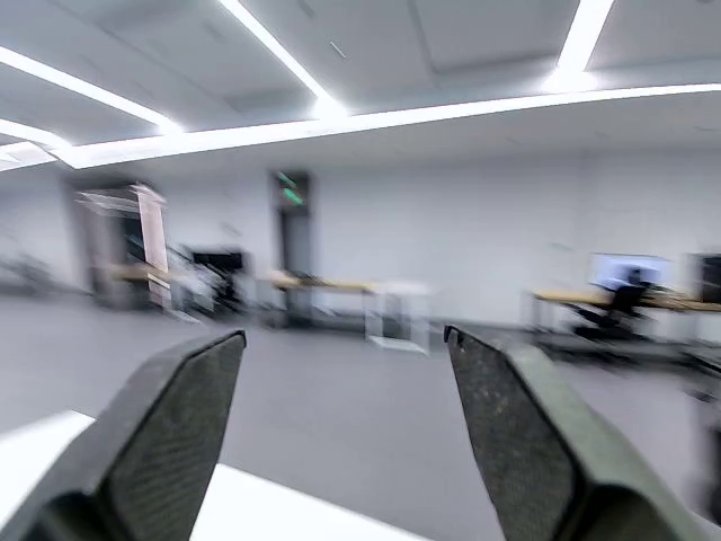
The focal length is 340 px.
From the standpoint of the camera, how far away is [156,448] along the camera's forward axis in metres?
0.061

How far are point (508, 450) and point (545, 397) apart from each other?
0.015 m

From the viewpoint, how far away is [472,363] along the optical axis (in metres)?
0.083

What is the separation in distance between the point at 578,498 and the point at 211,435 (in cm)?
7.3

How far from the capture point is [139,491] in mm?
56

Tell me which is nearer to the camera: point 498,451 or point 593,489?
point 593,489

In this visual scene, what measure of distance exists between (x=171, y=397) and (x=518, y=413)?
0.066m

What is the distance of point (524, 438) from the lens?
0.064m

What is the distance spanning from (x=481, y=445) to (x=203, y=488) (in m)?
0.064

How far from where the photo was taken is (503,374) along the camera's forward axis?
0.228 ft

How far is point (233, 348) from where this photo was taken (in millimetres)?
93

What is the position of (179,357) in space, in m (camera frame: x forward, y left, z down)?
(0.071, 0.036, 0.012)

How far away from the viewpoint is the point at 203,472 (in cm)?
7.7

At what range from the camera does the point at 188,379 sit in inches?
2.74

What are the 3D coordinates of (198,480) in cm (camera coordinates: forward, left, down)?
(7.5, 3.4, 4.0)

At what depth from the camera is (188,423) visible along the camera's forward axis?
0.070 metres

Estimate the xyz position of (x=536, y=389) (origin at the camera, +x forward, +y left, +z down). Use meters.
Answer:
(0.063, -0.033, 0.017)
